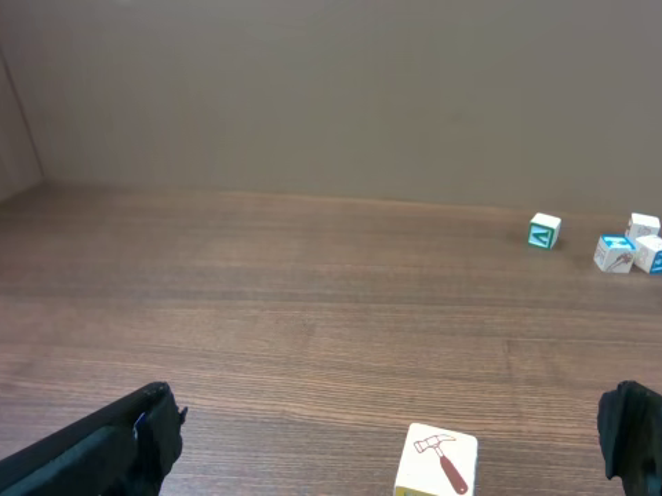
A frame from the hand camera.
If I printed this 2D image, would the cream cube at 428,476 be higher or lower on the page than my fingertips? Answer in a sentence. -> In the 2D image, the cream cube at 428,476 appears lower than the fingertips.
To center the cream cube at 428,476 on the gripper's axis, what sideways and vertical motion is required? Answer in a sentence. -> To face the cream cube at 428,476 head-on, the hand should translate 1.3 centimetres right and 7.9 centimetres down.
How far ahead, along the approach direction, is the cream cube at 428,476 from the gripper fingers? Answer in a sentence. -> For the fingertips to be even with the cream cube at 428,476, the arm must advance 4.3 centimetres.
